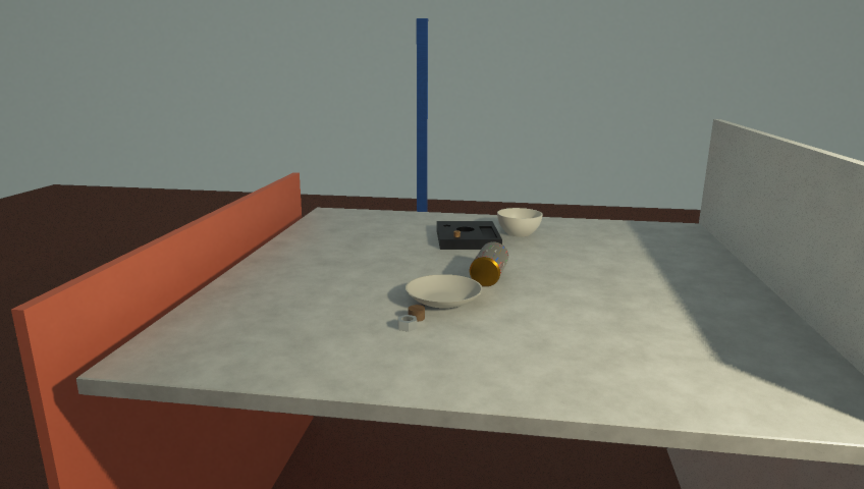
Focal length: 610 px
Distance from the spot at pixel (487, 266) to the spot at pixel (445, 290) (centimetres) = 10
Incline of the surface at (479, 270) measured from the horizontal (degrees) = 90
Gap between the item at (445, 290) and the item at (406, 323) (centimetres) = 5
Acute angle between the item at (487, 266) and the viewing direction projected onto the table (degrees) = 15
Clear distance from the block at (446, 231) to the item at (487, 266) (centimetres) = 14
